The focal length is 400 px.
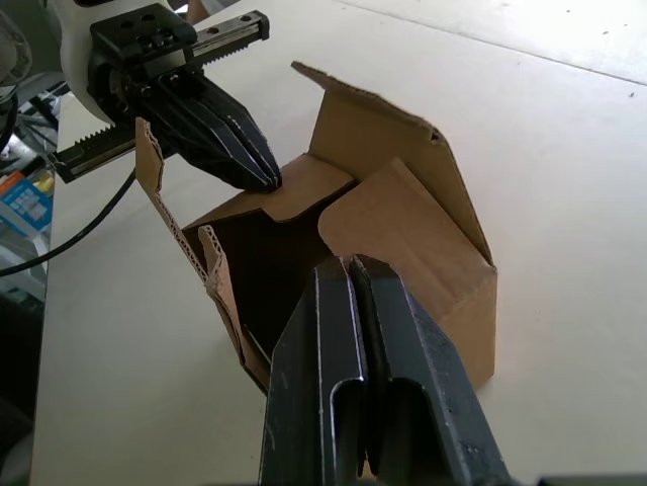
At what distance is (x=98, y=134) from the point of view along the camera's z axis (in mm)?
179

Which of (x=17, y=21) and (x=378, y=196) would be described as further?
(x=17, y=21)

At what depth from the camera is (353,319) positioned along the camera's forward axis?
0.068 metres

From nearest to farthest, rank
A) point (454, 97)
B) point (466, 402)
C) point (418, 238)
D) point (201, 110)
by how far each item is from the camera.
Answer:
point (466, 402) → point (418, 238) → point (201, 110) → point (454, 97)

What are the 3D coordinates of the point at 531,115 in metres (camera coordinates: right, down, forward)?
(0.117, -0.072, 0.227)

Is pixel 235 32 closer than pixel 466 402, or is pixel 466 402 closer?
pixel 466 402

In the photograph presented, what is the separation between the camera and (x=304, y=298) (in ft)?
0.246

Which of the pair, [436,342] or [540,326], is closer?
[436,342]

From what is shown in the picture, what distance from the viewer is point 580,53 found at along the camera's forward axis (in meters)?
0.249

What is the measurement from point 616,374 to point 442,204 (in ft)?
0.276

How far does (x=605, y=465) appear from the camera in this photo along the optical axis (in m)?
0.118

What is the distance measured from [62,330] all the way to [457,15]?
397 mm

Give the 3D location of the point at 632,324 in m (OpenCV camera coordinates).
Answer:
(0.107, 0.029, 0.139)

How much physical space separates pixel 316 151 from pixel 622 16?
0.810ft

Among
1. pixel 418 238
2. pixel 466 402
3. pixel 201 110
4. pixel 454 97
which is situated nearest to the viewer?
pixel 466 402

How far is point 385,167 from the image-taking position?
128mm

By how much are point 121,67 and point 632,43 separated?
28.2 cm

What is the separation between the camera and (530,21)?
0.973ft

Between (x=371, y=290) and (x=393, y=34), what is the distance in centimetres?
35.8

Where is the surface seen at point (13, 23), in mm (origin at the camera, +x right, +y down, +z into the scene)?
(-172, -119, 215)

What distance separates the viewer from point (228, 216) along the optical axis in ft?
0.496

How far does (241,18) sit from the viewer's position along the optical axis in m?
0.199

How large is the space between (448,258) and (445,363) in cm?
5.2
